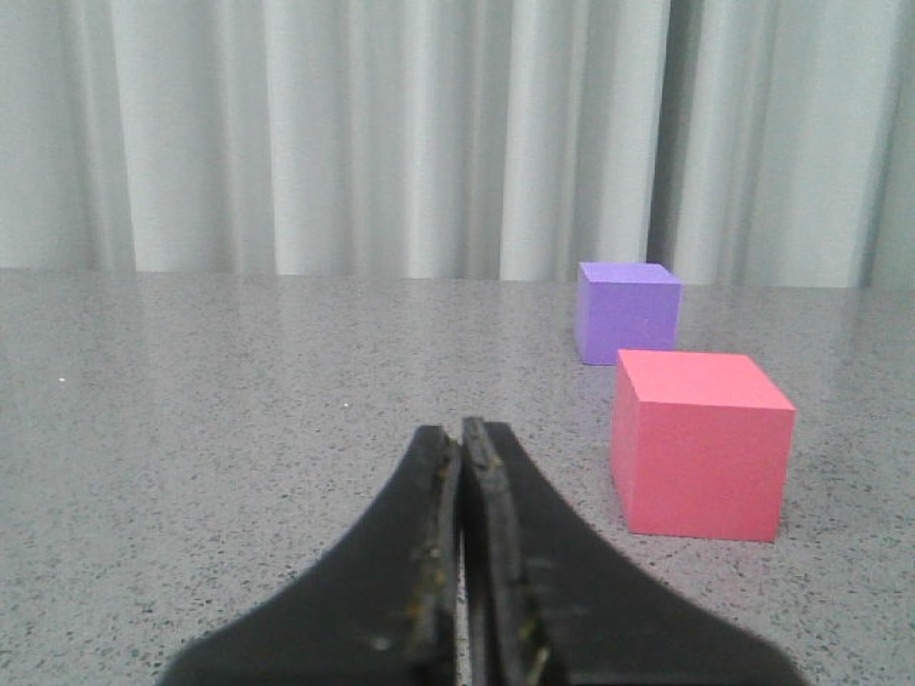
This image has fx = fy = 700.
the pinkish-red cube near (704, 425) width (real) (inches)	3.0
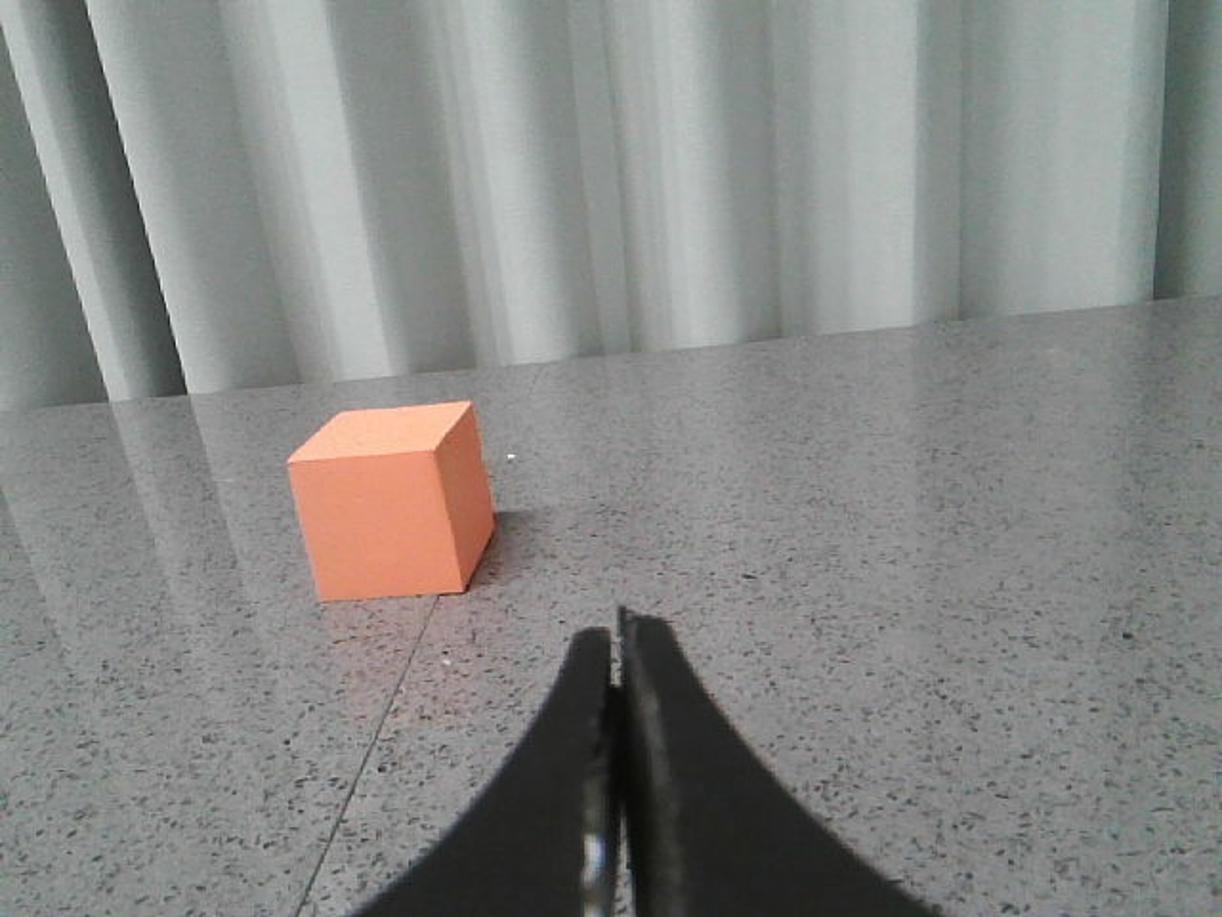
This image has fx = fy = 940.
the orange cube width (real) (inches)	3.2
